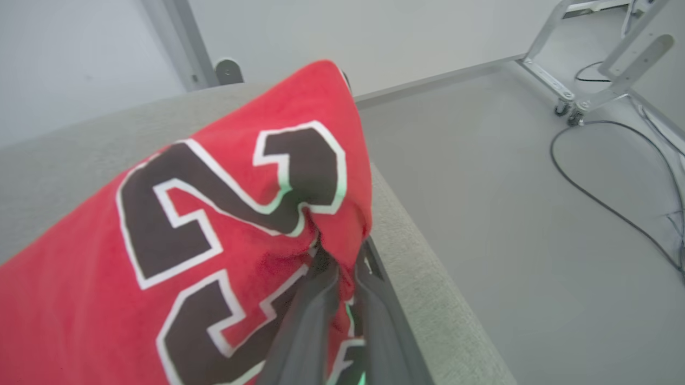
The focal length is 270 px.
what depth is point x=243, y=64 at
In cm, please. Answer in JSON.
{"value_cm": 49.3}
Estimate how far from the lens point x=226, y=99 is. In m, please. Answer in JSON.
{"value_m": 0.295}
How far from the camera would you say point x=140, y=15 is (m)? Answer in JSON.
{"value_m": 0.323}
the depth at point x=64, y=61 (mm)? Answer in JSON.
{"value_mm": 317}
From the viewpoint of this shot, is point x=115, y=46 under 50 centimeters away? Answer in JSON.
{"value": true}
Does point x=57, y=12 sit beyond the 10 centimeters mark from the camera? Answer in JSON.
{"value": true}
